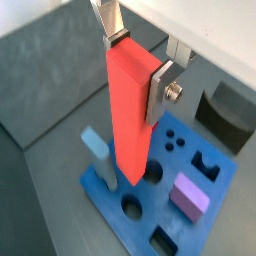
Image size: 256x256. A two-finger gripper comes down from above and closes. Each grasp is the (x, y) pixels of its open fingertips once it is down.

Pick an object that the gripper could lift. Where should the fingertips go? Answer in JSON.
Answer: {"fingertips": [[167, 177], [208, 224]]}

